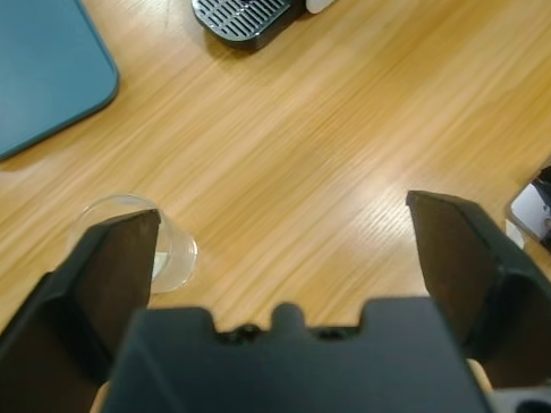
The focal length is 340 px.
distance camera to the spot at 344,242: 0.317 m
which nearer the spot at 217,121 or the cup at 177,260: The cup at 177,260
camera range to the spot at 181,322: 0.057 m
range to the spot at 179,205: 0.329 m
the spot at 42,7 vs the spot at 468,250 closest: The spot at 468,250
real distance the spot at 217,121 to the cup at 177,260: 0.150 m
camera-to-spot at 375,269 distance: 0.310 m
